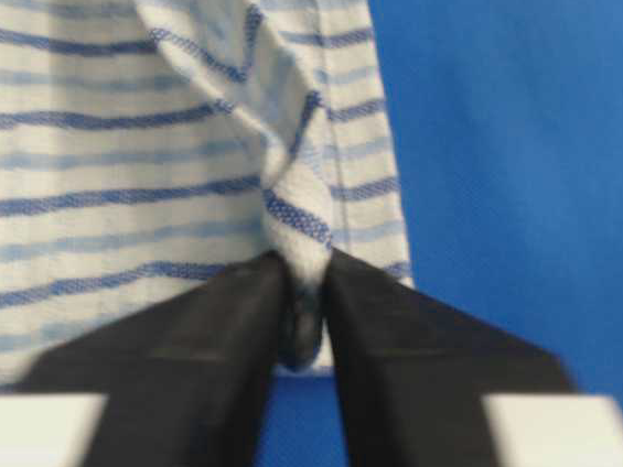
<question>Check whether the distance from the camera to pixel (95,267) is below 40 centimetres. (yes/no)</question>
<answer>Yes.</answer>
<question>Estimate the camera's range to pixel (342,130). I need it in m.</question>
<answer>0.211 metres.</answer>
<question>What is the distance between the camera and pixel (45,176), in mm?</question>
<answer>200 millimetres.</answer>
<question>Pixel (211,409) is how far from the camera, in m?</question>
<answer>0.089 metres.</answer>
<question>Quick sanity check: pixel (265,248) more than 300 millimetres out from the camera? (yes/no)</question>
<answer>No.</answer>
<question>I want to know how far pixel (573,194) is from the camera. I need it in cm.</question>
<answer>22.1 centimetres.</answer>
